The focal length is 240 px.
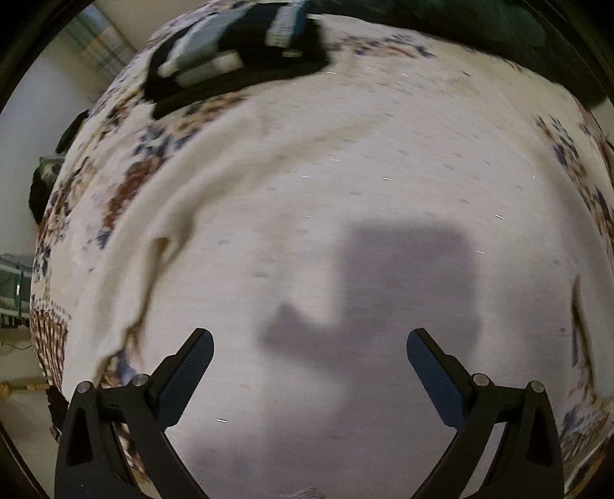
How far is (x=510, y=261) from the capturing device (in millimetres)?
193

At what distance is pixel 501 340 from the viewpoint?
175mm

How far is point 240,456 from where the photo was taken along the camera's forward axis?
0.19 m

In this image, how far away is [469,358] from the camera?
18.0 cm

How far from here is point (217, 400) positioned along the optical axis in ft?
0.71

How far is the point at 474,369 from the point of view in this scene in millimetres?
175

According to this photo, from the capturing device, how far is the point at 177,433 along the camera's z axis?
0.21m
